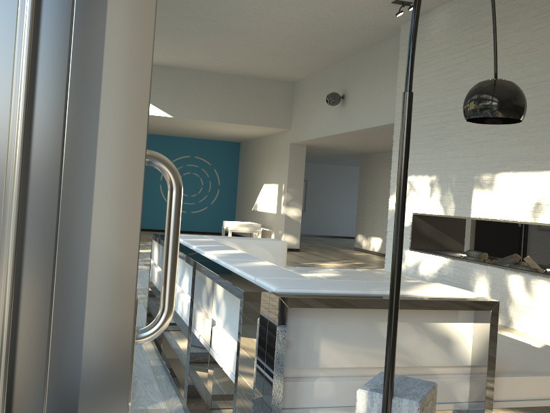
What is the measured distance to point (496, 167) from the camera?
533 cm

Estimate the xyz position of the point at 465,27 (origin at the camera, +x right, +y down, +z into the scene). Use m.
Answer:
(1.84, -1.73, 5.85)

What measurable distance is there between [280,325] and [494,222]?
7988mm

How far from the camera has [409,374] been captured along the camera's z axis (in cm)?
204

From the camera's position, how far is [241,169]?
1386 centimetres

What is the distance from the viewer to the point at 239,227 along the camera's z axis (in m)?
11.1

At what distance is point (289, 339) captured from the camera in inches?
74.0

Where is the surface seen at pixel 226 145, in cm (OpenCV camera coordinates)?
(-114, -143, 1401)

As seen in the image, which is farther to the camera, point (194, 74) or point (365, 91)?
point (194, 74)

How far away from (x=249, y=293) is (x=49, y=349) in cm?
120

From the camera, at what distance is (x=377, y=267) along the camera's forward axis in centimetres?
920

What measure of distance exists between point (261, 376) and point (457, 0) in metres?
5.22

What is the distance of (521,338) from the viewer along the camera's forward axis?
9.22ft

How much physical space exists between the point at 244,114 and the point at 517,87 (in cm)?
802

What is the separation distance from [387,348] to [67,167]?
102 centimetres

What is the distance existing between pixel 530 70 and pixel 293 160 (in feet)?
20.2

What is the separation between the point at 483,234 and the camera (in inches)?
356

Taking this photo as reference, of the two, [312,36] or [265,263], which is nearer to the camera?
[265,263]

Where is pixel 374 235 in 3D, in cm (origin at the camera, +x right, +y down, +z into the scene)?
(190, 56, 1168)

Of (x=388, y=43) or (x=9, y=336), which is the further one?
(x=388, y=43)

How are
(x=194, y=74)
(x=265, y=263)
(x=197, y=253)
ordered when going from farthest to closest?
(x=194, y=74) → (x=197, y=253) → (x=265, y=263)

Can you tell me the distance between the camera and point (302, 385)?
191 centimetres

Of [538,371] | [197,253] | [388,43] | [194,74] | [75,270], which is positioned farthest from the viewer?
[194,74]
